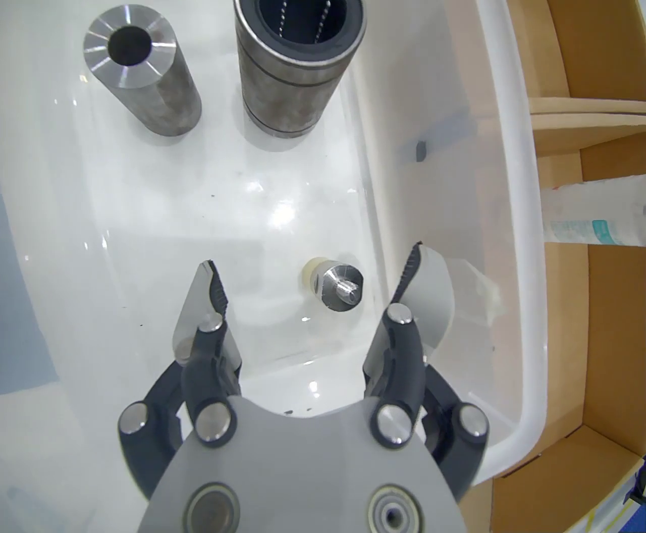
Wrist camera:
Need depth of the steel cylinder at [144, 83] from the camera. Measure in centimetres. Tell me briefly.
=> About 9.4 cm.
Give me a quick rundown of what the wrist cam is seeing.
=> A two-finger gripper is reaching over a white plastic bin holding a few separate metal parts. Two are larger hollow cylinders and one is a small stubby piece near the fingertips. Brown cardboard and a white object with a teal label are outside the bin on the right.
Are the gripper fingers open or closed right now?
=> The fingers are open with a clear gap between them.
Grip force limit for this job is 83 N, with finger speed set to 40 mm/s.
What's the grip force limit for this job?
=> 83 N
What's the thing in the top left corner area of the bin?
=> A metal cylinder with a center hole
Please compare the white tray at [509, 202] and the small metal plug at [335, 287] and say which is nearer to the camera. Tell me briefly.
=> Should be the white tray.
